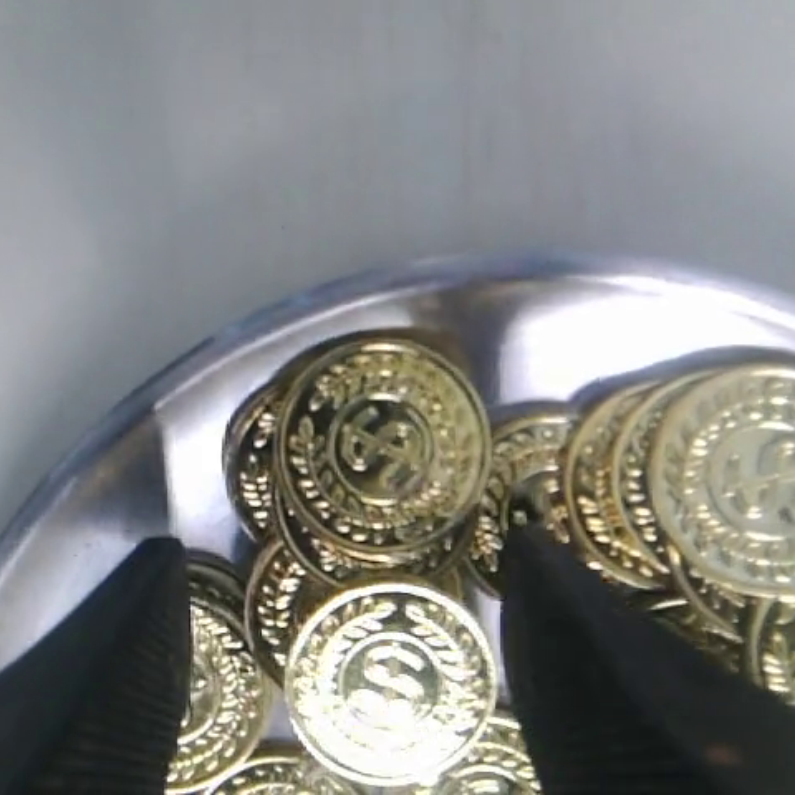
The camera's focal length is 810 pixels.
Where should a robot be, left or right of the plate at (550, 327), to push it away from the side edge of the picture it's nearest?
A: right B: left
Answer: A
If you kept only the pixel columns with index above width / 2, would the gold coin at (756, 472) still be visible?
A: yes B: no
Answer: A
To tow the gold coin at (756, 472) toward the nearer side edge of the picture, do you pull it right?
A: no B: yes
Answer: B
